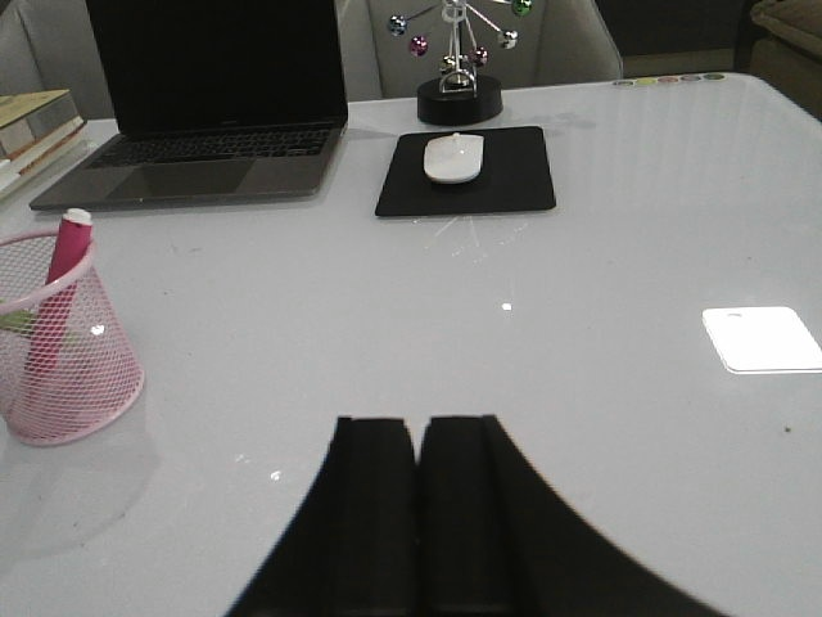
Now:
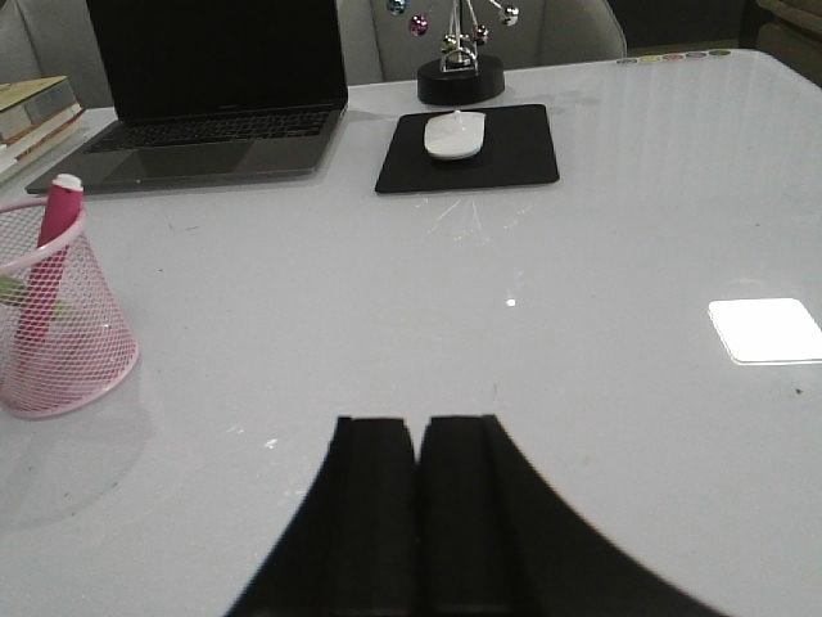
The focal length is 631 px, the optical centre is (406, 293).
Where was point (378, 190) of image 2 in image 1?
[378, 214]
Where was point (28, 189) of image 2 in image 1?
[32, 206]
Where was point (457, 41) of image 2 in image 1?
[457, 63]
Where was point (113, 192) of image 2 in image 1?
[116, 210]
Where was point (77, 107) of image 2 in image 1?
[79, 120]
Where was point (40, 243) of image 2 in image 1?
[51, 276]
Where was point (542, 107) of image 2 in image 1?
[539, 130]
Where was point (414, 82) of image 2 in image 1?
[413, 100]
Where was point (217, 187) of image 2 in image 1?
[219, 206]
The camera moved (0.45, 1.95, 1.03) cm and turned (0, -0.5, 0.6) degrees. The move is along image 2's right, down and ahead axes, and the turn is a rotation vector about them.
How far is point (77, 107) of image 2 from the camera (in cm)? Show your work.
Same point in image 1: (79, 120)
Lens distortion: small
Corrected for the turn = (79, 120) rotated by (0, 0.5, -0.6) degrees = (84, 124)
Shift in y = 124 − 107 = 17 px
Pixels from centre = 124 − 293 = -169 px
Depth = (focal length × move down − pixels from centre × move ahead) / shift = (631 × 1.95 − (-169) × 1.03) / 17 = (1230.45 − (-174.07)) / 17 = 1404.52 / 17 = 82.6 cm
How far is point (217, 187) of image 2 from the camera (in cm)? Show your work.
Same point in image 1: (219, 206)
Lens distortion: small
Corrected for the turn = (219, 206) rotated by (0, 0.5, -0.6) degrees = (224, 208)
Shift in y = 208 − 187 = 21 px
Pixels from centre = 208 − 293 = -85 px
Depth = (focal length × move down − pixels from centre × move ahead) / shift = (631 × 1.95 − (-85) × 1.03) / 21 = (1230.45 − (-87.55)) / 21 = 1318 / 21 = 62.8 cm
